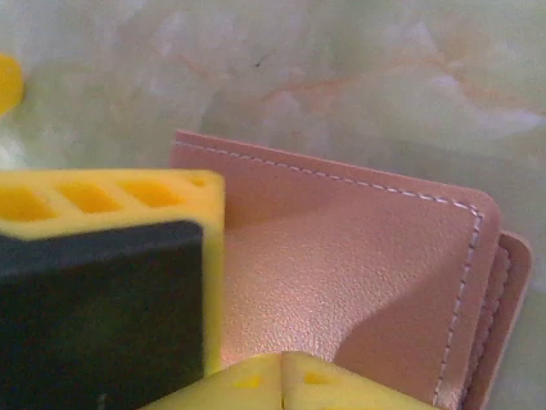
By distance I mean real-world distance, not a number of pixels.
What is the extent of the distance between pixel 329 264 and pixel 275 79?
0.044m

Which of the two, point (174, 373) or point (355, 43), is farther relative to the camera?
point (355, 43)

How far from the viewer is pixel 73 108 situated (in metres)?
0.150

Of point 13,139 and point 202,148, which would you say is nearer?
point 202,148

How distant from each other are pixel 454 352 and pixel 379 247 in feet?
0.076

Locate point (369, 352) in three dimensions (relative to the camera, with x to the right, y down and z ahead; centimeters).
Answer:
(1.9, 2.9, 10.0)

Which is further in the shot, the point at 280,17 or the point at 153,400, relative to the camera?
the point at 280,17

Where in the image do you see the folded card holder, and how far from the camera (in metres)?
(370, 270), 0.099 metres

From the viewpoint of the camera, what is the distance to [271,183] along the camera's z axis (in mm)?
109

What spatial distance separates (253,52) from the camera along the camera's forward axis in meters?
0.117

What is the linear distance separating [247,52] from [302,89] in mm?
18

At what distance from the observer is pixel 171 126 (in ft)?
0.431

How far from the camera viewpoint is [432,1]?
0.316ft

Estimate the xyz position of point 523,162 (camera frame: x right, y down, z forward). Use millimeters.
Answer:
(46, -8, 90)

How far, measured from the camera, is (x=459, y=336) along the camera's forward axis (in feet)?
0.300

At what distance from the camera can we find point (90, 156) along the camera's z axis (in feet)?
0.483

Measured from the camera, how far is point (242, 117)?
12.0cm
